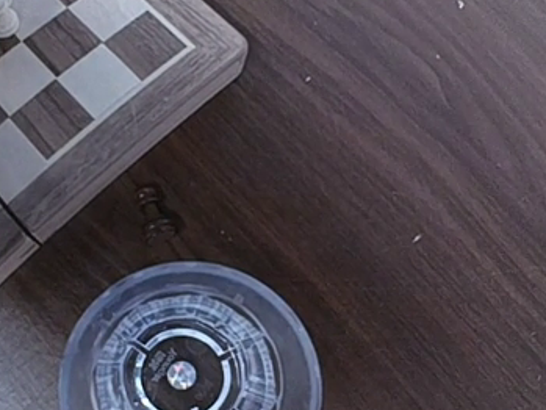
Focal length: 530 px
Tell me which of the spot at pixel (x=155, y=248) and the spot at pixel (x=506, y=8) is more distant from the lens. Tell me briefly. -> The spot at pixel (x=506, y=8) is further.
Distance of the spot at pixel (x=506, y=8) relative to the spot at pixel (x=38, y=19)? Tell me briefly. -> approx 31.3 cm
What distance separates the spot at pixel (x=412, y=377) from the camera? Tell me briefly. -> The depth is 26.3 cm.
